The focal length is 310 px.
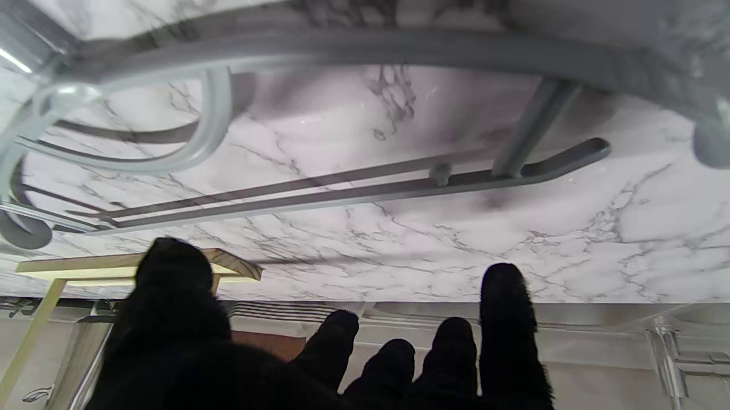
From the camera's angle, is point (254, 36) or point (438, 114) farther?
point (438, 114)

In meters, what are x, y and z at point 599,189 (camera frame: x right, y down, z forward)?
(0.132, -0.015, 0.169)

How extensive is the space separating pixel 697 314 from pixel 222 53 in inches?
25.43

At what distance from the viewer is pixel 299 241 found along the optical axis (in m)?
0.270

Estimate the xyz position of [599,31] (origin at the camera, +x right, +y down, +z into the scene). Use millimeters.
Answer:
(71, -55, 91)

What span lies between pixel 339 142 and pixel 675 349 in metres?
0.594

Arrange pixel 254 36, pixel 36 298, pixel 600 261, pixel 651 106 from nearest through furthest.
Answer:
pixel 254 36
pixel 651 106
pixel 600 261
pixel 36 298

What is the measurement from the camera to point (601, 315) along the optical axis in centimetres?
46.7

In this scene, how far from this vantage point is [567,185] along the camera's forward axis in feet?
0.549

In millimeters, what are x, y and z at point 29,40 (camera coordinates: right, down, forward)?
(-106, -57, 98)

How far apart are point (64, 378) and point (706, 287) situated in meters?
1.112

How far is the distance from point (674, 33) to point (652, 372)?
56.4 centimetres

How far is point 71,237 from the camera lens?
11.84 inches

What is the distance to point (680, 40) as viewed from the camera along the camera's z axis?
0.091 m

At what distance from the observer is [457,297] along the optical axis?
454 mm

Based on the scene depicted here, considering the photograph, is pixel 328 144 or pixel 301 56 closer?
pixel 301 56

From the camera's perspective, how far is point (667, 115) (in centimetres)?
11.8

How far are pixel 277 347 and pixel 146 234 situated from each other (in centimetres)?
36.9

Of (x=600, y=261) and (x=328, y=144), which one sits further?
(x=600, y=261)

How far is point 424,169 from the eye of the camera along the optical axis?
0.526 ft

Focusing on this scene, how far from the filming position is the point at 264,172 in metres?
0.172

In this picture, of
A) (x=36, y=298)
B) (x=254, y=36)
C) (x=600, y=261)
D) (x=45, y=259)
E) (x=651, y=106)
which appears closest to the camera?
(x=254, y=36)

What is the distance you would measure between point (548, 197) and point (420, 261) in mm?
143
